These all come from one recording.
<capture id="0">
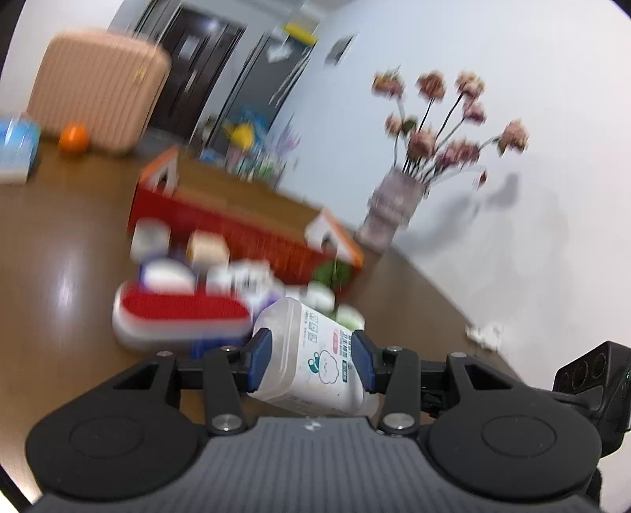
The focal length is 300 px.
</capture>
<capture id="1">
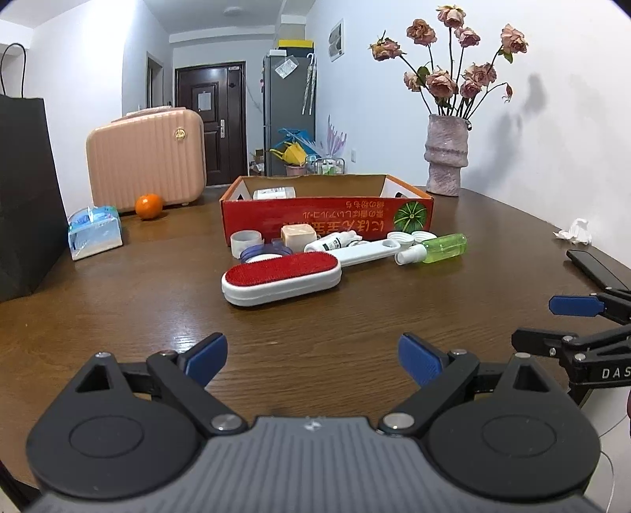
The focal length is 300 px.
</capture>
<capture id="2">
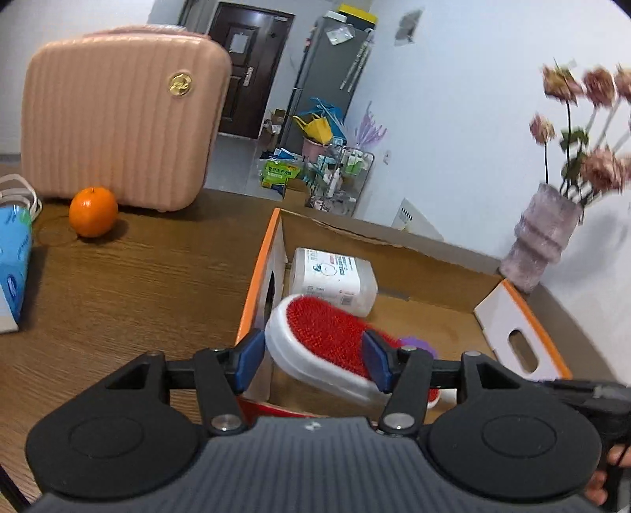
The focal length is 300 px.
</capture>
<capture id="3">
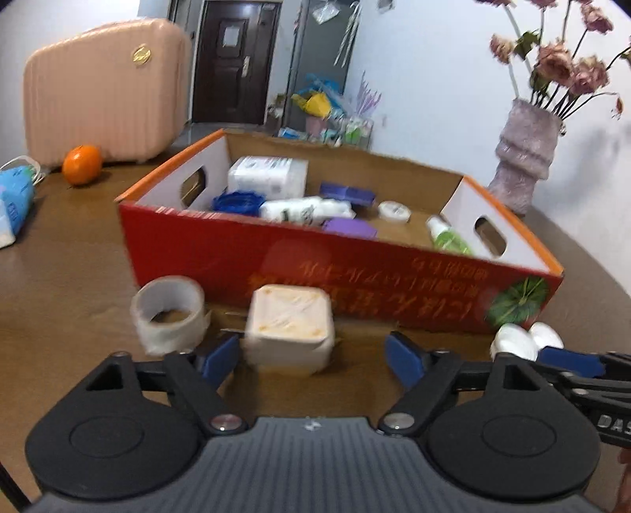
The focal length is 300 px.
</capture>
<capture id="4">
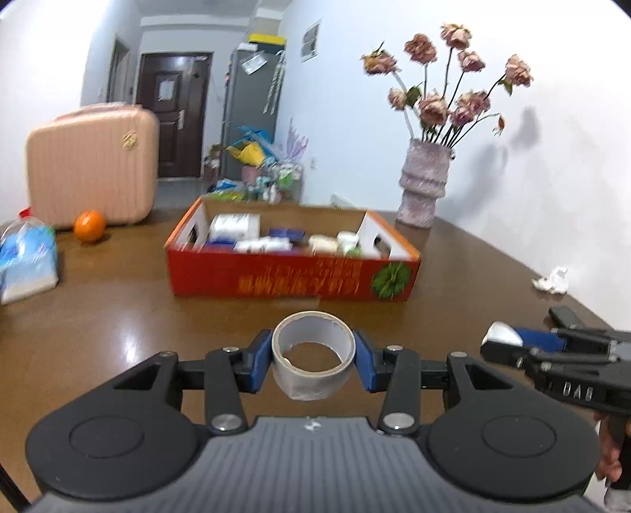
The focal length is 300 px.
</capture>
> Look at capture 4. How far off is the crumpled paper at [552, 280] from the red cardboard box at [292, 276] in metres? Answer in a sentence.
I get 0.588 metres.
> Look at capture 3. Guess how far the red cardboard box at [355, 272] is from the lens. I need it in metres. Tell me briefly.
Close to 0.168 metres.
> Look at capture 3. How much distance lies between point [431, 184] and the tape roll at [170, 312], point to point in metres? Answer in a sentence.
I get 0.335 metres.
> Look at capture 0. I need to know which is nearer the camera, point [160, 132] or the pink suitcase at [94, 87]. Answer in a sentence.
Pretty sure it's the pink suitcase at [94, 87].
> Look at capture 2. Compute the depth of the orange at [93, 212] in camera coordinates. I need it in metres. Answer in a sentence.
The camera is 0.249 metres from the orange at [93, 212].
